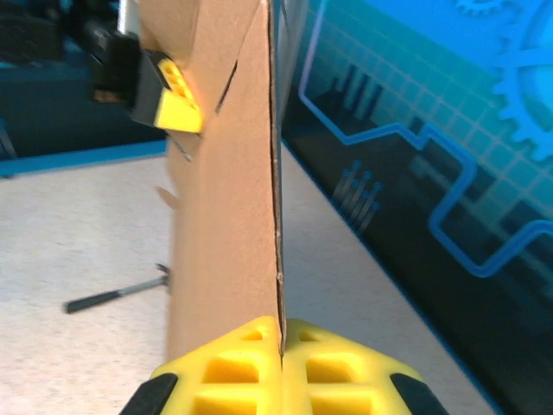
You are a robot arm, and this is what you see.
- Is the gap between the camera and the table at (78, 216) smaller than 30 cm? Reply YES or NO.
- NO
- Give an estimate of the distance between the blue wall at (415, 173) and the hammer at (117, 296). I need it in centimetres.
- 56.1 cm
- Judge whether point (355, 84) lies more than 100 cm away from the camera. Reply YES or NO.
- NO
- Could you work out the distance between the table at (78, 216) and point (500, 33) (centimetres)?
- 76.4 cm
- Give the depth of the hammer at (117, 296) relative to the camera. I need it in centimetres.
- 55.8 cm
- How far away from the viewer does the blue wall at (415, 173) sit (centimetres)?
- 61.4 cm
